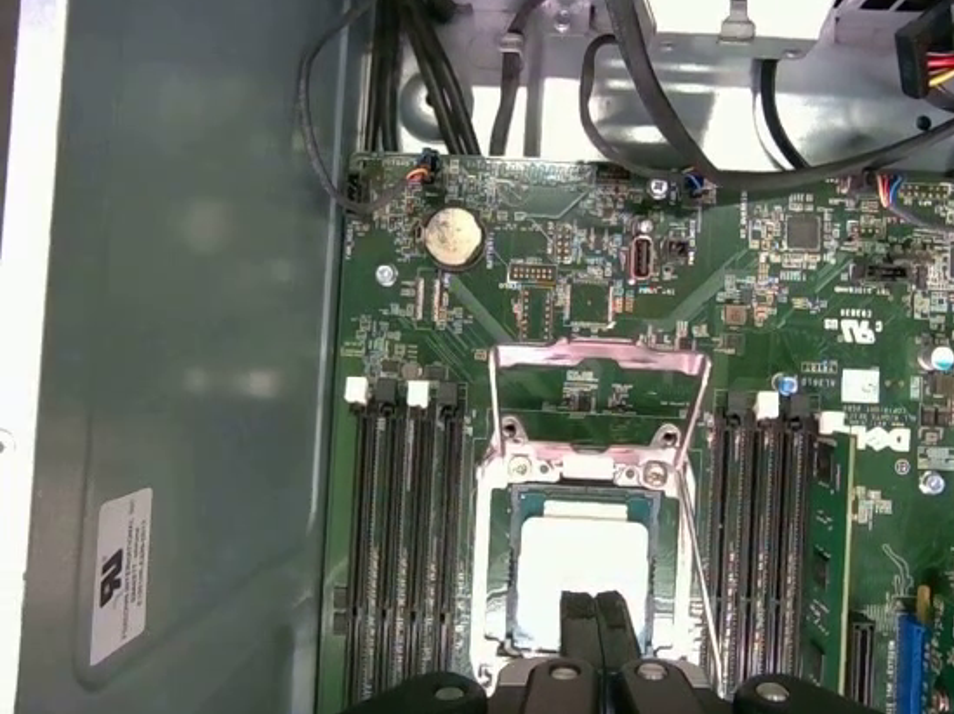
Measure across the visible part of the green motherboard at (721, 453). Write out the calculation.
Actual size ≈ 16.5 cm
Opposite edges: (714, 672), (730, 198)
Size in the image = sqrt((730 - 714)^2 + (672 - 198)^2) = 474 px
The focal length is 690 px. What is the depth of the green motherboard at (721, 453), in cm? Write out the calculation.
Depth = focal length * actual size / size in the image = 690 * 16.5 / 474 = 24.0 cm
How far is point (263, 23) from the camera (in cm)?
18.1
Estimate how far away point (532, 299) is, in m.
0.242
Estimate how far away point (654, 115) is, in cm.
19.0
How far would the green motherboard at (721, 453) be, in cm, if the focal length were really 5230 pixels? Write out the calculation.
Depth = focal length * actual size / size in the image = 5230 * 16.5 / 474 = 182.1 cm
